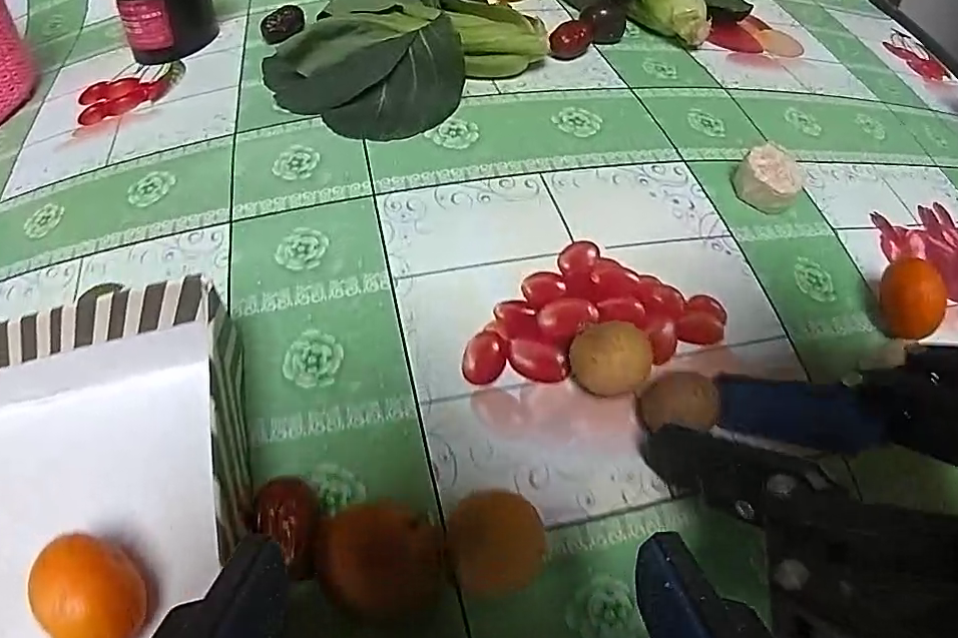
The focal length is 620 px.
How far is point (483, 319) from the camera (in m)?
0.205
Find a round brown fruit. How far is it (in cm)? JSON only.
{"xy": [492, 531], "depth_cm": 14.7}
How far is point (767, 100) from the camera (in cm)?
28.7
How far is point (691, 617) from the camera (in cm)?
8.7
